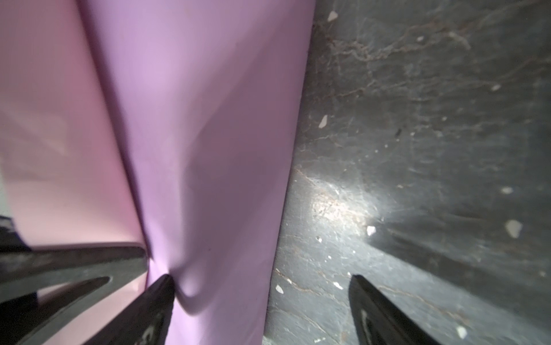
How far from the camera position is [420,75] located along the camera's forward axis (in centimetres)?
7.9

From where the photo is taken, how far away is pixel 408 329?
0.065 metres

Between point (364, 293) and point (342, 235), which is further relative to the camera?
point (342, 235)

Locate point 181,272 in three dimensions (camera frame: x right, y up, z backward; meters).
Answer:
(-0.037, -0.041, -0.086)

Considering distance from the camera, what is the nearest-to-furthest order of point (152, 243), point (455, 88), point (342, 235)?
point (455, 88) → point (152, 243) → point (342, 235)

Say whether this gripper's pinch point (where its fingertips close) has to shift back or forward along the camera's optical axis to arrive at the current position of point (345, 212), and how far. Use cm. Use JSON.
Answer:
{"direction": "forward", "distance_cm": 1.8}

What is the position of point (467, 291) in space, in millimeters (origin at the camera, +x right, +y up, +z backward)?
(94, -51, -89)

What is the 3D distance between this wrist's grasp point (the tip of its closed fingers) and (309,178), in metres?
0.061

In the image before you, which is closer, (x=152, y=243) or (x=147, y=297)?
(x=147, y=297)

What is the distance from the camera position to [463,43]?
0.070 meters

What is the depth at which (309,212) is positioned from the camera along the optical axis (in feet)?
0.416

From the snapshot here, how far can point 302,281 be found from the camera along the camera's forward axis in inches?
5.77

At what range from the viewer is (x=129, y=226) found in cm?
9.5

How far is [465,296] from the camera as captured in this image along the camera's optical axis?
0.090 m

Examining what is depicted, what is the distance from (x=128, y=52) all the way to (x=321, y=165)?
0.098 m

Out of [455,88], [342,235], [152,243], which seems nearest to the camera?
[455,88]

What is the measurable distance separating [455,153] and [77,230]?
16.2cm

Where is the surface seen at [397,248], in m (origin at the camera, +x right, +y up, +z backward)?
(0.070, -0.038, -0.102)

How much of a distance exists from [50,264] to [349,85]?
145mm

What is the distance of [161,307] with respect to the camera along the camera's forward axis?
7.9cm

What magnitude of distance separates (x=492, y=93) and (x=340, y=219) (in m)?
0.079

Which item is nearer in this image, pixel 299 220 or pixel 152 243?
pixel 152 243

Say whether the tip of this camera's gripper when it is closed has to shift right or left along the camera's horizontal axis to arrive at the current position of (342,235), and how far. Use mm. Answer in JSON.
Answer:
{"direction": "right", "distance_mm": 49}

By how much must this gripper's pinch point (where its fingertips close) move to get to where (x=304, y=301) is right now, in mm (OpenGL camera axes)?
(33, -44, -57)

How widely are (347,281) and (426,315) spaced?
39 mm

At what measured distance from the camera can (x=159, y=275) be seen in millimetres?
101

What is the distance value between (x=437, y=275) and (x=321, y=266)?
0.200ft
